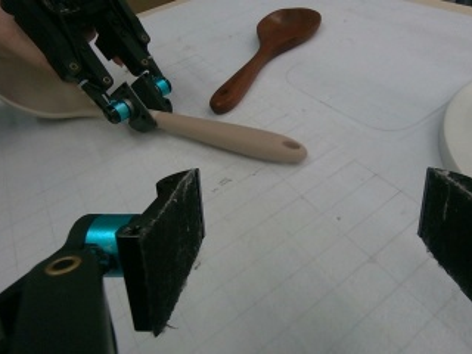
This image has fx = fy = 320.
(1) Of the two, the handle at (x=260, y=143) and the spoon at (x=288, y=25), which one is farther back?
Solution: spoon
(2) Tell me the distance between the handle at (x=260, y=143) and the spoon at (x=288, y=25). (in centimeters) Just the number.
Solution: 22.1
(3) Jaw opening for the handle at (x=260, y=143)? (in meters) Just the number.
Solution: 0.020
